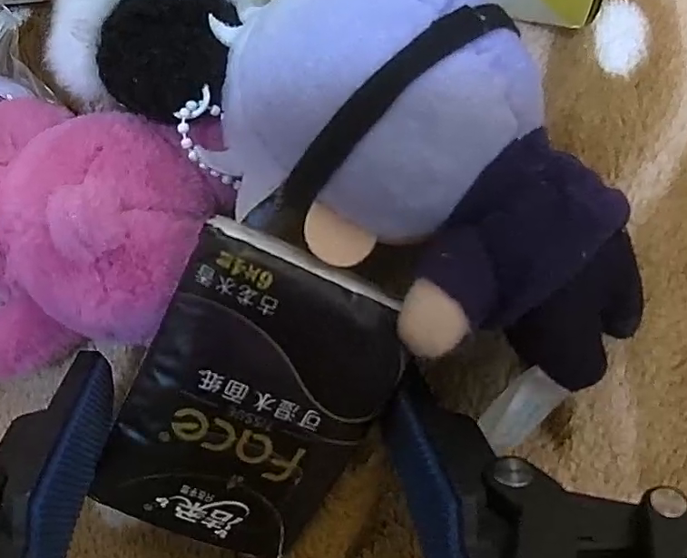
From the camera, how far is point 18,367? Point 18,367 sits about 0.125 m away.
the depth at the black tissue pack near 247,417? Looks like 0.103 m.
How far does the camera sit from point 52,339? The camera is 0.124 m from point 52,339.
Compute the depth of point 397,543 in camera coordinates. Estimated at 0.120 m.
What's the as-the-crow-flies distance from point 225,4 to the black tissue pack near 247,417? Around 0.093 m.
